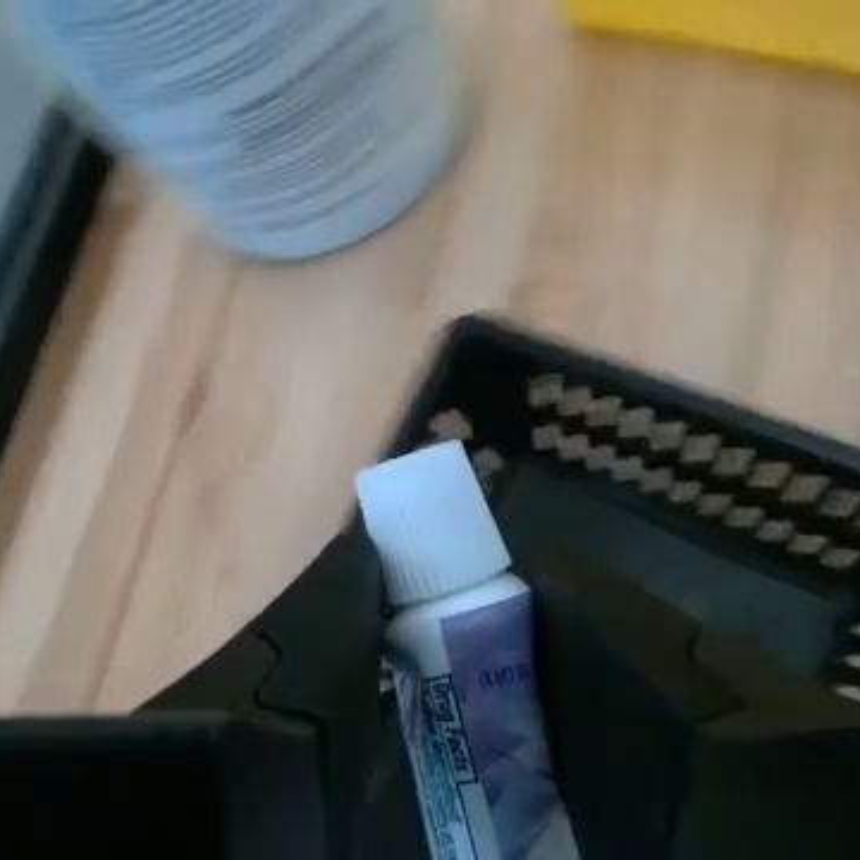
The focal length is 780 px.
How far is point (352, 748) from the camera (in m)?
0.078
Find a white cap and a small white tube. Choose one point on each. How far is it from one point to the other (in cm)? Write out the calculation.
White cap: at (428, 517), depth ≈ 9.8 cm
Small white tube: at (459, 629), depth ≈ 9.0 cm
Difference in the image plane ≈ 1.3 cm
Depth difference = 9.8 - 9.0 = 0.8 cm
Straight-line distance = √(difference in the image plane² + depth difference²) = √(1.3² + 0.8²) = 1.5 cm
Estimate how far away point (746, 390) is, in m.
0.195
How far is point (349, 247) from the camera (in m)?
0.242
